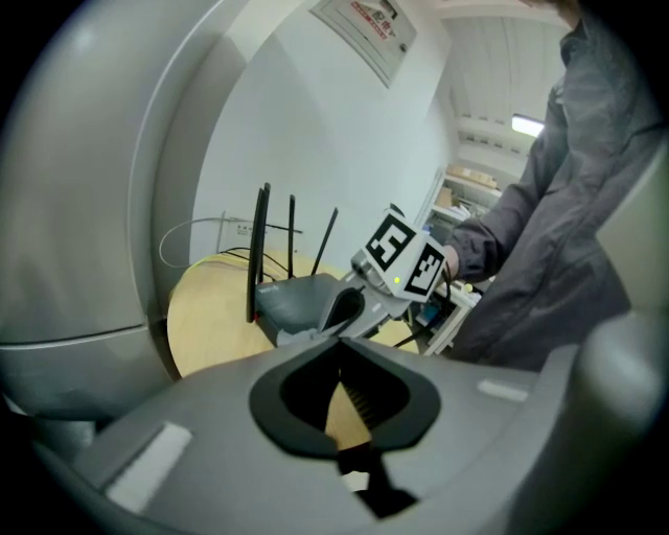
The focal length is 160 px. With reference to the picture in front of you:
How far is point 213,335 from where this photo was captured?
0.187m

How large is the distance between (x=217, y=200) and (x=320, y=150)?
39.9 cm

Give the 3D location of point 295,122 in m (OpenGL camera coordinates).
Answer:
(-0.135, 0.475, -0.403)

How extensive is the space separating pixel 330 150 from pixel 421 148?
0.884 meters

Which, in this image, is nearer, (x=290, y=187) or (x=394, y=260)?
(x=394, y=260)

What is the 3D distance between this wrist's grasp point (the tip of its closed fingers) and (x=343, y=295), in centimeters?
11.0

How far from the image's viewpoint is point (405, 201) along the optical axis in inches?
44.24

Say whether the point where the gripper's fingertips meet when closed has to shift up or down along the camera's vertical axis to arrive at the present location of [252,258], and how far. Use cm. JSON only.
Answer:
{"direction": "up", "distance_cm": 6.4}

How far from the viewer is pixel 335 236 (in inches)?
31.37

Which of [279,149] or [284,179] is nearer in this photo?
[279,149]

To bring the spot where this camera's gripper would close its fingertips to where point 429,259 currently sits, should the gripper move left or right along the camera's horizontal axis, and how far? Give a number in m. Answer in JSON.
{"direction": "right", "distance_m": 0.084}

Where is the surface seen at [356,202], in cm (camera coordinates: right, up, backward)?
(10.7, 33.6, -77.8)

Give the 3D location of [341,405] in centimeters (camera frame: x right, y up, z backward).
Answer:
(0.7, -19.0, -17.4)

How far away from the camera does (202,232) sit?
39.9cm

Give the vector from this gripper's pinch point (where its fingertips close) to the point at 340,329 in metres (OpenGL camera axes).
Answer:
(-0.003, -0.027, -0.084)

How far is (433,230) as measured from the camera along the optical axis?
1375 millimetres

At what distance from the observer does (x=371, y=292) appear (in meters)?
0.194

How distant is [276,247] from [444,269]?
1.796ft

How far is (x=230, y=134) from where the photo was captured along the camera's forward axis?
12.29 inches

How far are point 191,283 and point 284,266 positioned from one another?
0.890 feet

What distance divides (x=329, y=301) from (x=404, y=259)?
12.7 centimetres

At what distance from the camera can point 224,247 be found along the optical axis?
0.464 m

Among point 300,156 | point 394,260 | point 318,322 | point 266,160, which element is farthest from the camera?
point 300,156

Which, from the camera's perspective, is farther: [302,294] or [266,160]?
[266,160]

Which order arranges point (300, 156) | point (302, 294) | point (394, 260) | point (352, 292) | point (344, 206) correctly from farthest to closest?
point (344, 206) → point (300, 156) → point (302, 294) → point (352, 292) → point (394, 260)

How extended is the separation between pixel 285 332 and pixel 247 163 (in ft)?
1.608

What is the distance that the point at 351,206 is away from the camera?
76.5 cm
